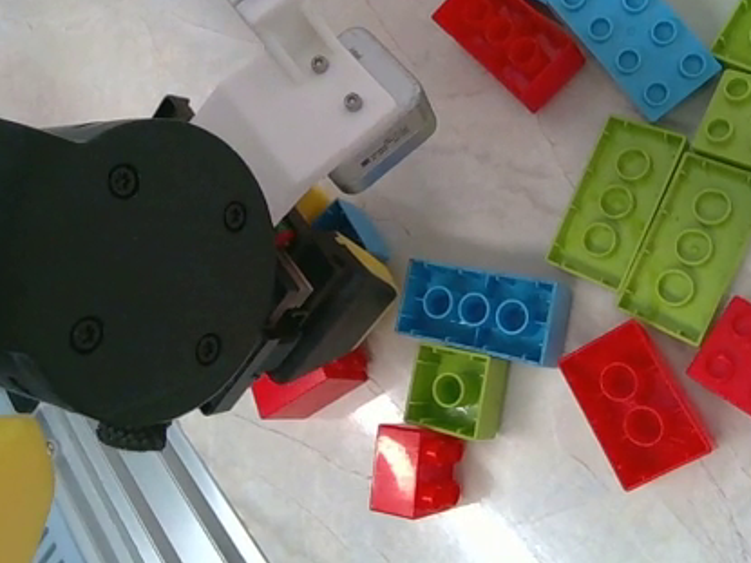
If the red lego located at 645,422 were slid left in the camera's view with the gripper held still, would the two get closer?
Yes.

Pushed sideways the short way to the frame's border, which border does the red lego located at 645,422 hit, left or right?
Right.

